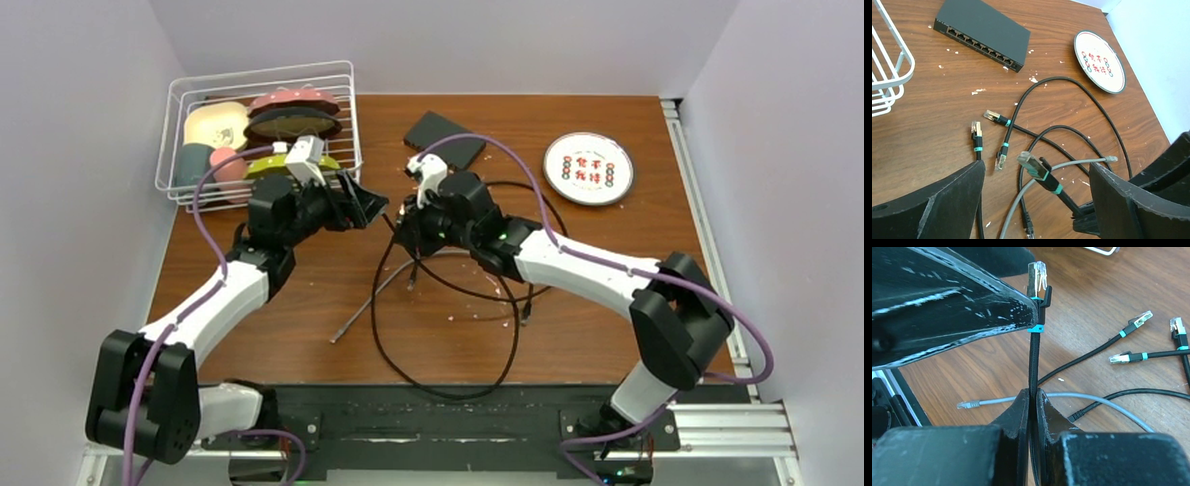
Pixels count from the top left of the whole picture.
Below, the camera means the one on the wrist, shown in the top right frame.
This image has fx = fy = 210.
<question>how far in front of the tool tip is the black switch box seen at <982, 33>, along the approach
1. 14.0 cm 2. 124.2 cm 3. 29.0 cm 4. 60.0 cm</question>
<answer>3.</answer>
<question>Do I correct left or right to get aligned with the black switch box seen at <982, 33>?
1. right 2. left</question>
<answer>2.</answer>
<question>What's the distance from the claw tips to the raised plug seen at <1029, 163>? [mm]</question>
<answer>5 mm</answer>
